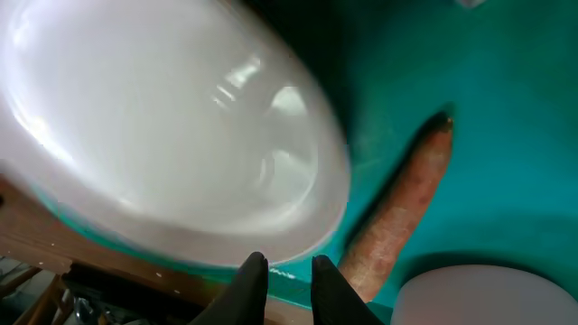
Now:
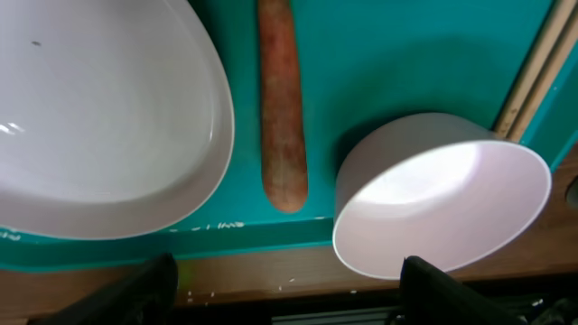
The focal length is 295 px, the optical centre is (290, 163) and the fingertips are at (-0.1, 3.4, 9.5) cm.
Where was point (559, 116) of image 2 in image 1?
out of view
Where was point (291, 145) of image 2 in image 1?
[385, 261]
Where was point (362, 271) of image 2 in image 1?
out of view
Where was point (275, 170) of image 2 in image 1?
[359, 273]
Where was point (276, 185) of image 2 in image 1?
[353, 283]
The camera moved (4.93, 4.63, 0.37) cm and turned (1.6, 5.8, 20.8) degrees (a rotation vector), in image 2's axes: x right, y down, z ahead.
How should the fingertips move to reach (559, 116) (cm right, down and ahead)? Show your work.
In image 1: out of view, so can't triangulate
Depth ~ 17.7 cm
Right of the camera ~ 16.4 cm
Down from the camera ~ -2.9 cm
Offset = (right, down, depth) - fingertips = (16.4, -2.9, 17.7) - (-0.1, 3.4, 9.5) = (16.5, -6.3, 8.2) cm
Between the fingers? no
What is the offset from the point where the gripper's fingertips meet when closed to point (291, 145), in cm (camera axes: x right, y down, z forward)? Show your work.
In image 1: (385, 261)
Lens distortion: small
Corrected for the turn = (385, 261) rotated by (-1.6, -5.8, -20.8) degrees = (383, 233)
Shift in x = 383 - 291 = 92 px
Pixels from centre = 383 - 290 = 93 px
Depth = (focal length * move right - pixels from centre * move ahead) / shift = (295 * 4.93 - 93 * 0.37) / 92 = (1454.35 - 34.41) / 92 = 1419.94 / 92 = 15.4 cm
Right of the camera = (x - centre x) * depth / focal length = (291 - 290) * 15.4 / 295 = 0.1 cm
Down from the camera = (y - centre y) * depth / focal length = (145 - 163) * 15.4 / 295 = -0.9 cm
Offset = (right, down, depth) - fingertips = (0.1, -0.9, 15.4) - (-0.1, 3.4, 9.5) = (0.2, -4.3, 5.9) cm
Between the fingers? no
